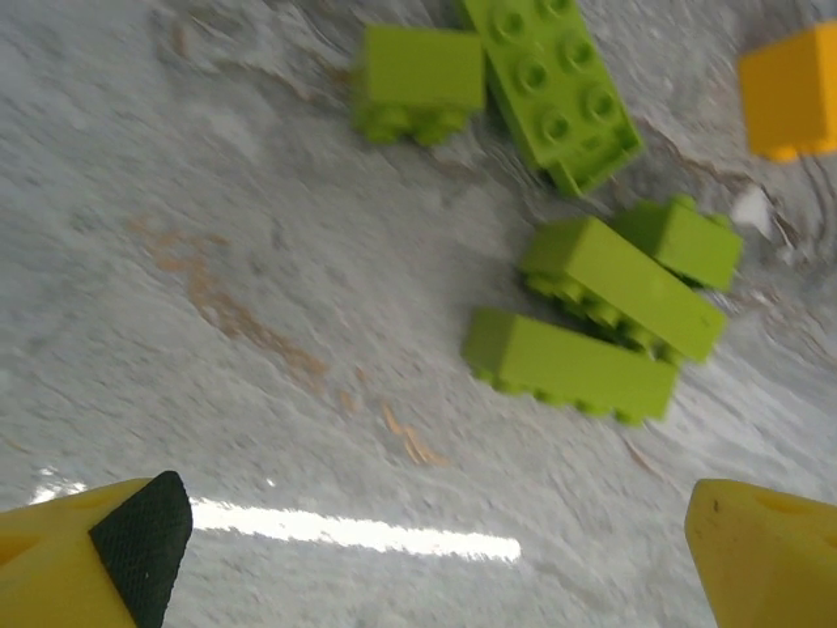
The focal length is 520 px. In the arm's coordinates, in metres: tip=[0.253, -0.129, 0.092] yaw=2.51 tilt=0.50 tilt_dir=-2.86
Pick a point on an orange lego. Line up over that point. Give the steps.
Orange lego: pixel (791, 92)
Going straight down, the gripper lands at: (356, 407)
Gap right in the image ~ 0.157 m
Gap up in the image ~ 0.109 m
Image right, in the arm's axes = (cos(yaw), sin(yaw)) = (cos(2.51), sin(2.51)) = (-0.807, 0.590)
Image up, in the arm's axes = (-sin(yaw), cos(yaw)) = (-0.590, -0.807)
Move = gap right * image right + gap up * image up = 0.157 * (-0.807, 0.590) + 0.109 * (-0.590, -0.807) = (-0.191, 0.005) m
Goal = tip + move = (0.253, -0.129) + (-0.191, 0.005) = (0.062, -0.124) m
Length of the move = sqrt((-0.191)**2 + 0.005**2) = 0.191 m
Already lined up (within 0.02 m)? 0.191 >= 0.02, so no
